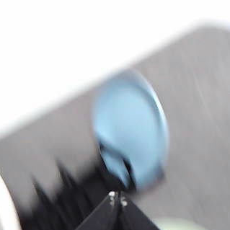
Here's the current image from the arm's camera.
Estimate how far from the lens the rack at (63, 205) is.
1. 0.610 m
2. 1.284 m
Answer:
1
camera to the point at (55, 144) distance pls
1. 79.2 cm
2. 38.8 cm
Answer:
1
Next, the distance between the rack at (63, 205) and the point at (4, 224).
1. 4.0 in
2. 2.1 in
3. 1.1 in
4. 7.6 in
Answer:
4
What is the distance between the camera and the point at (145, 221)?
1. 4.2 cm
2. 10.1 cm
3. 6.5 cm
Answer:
2
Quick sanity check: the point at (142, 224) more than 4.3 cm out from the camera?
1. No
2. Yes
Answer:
2
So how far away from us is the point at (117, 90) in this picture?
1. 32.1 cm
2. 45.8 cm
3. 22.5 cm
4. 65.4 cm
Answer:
4
